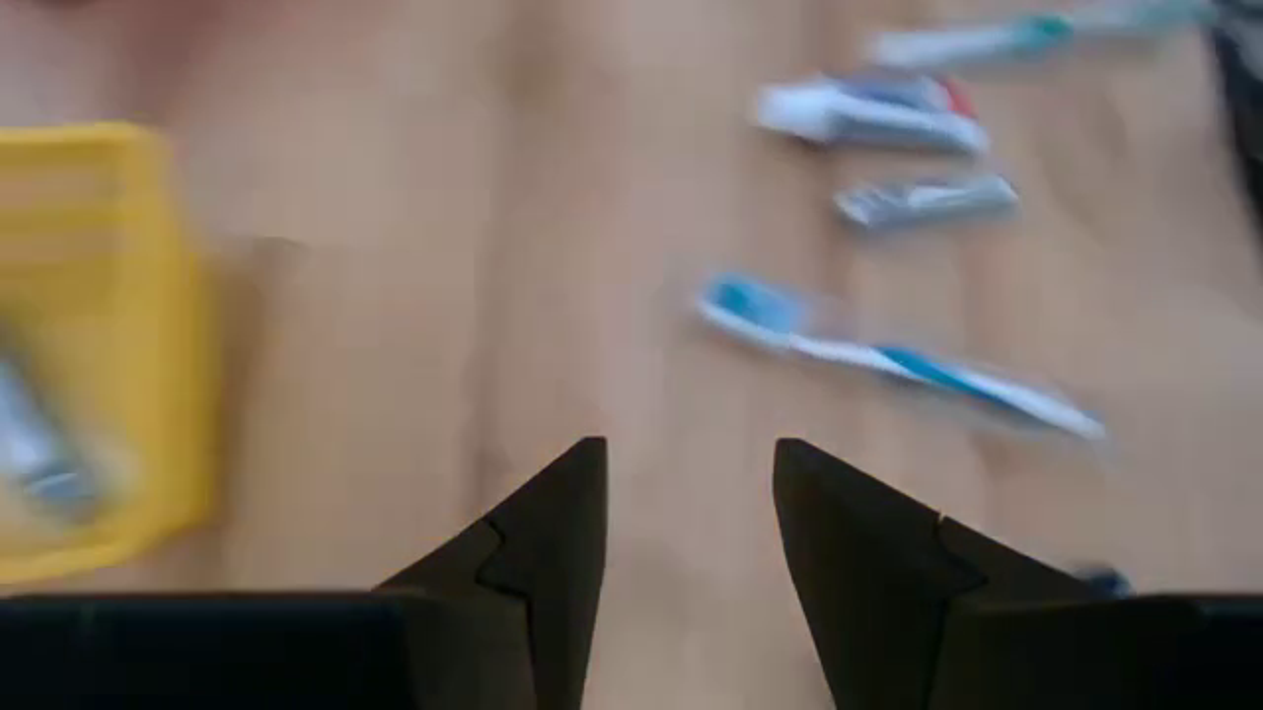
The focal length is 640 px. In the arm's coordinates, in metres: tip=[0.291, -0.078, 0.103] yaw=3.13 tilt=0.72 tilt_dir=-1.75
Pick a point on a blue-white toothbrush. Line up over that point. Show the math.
Blue-white toothbrush: pixel (746, 308)
Spot straight below the gripper: (622, 534)
Gap right in the image ≈ 0.040 m
Gap up in the image ≈ 0.075 m
Image right, in the arm's axes = (cos(yaw), sin(yaw)) = (cos(3.13), sin(3.13)) = (-1.000, 0.012)
Image up, in the arm's axes = (-sin(yaw), cos(yaw)) = (-0.012, -1.000)
Move = gap right × image right + gap up × image up = 0.040 × (-1.000, 0.012) + 0.075 × (-0.012, -1.000) = (-0.041, -0.075) m
Target = tip + move = (0.291, -0.078) + (-0.041, -0.075) = (0.250, -0.153) m
Distance to move = √((-0.041)² + (-0.075)²) = 0.085 m
Already lined up (within 0.02 m)? 0.085 ≥ 0.02, so no
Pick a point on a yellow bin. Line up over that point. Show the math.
Yellow bin: pixel (107, 318)
Spot straight below the gripper: (622, 534)
Gap right in the image ≈ -0.170 m
Gap up in the image ≈ 0.064 m
Image right, in the arm's axes = (cos(yaw), sin(yaw)) = (cos(3.13), sin(3.13)) = (-1.000, 0.012)
Image up, in the arm's axes = (-sin(yaw), cos(yaw)) = (-0.012, -1.000)
Move = gap right × image right + gap up × image up = -0.170 × (-1.000, 0.012) + 0.064 × (-0.012, -1.000) = (0.169, -0.066) m
Target = tip + move = (0.291, -0.078) + (0.169, -0.066) = (0.460, -0.144) m
Distance to move = √(0.169² + (-0.066)²) = 0.181 m
Already lined up (within 0.02 m)? 0.181 ≥ 0.02, so no
